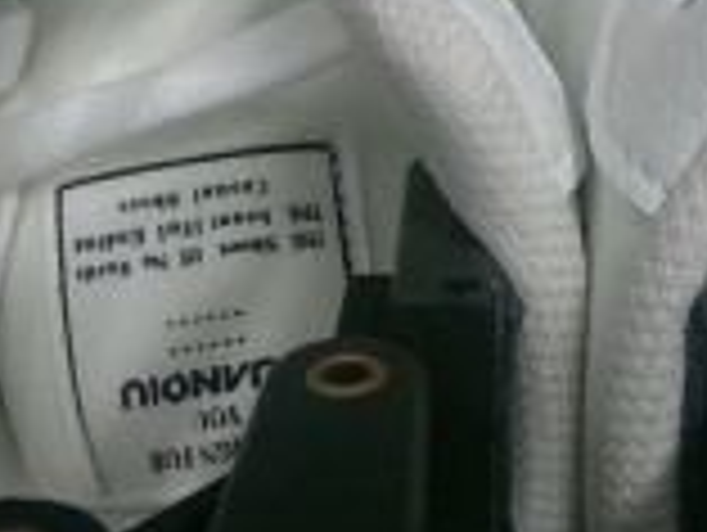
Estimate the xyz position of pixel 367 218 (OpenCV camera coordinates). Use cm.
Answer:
(0.2, -0.7, 14.1)

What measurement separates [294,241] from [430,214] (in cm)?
4.7

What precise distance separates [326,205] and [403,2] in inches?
2.06

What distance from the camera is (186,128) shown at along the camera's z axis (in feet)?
0.478

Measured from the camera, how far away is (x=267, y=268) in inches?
5.47

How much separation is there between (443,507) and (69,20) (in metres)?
0.102

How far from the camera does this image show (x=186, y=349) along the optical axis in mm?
136

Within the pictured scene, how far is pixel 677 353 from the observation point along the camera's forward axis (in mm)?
82

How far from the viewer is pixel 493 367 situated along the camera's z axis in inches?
3.24

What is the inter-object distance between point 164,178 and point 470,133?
2.61 inches

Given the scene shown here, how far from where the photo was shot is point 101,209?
14.3 centimetres

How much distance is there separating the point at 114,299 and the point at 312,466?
7.8cm

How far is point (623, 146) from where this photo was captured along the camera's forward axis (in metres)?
0.094

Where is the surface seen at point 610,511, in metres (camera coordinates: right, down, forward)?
(0.022, 0.021, 0.084)

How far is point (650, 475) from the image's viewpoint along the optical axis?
0.083 meters

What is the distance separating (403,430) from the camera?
7.0 centimetres

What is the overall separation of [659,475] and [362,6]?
0.169 ft

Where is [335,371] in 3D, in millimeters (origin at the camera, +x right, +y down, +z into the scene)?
(-1, 8, 79)
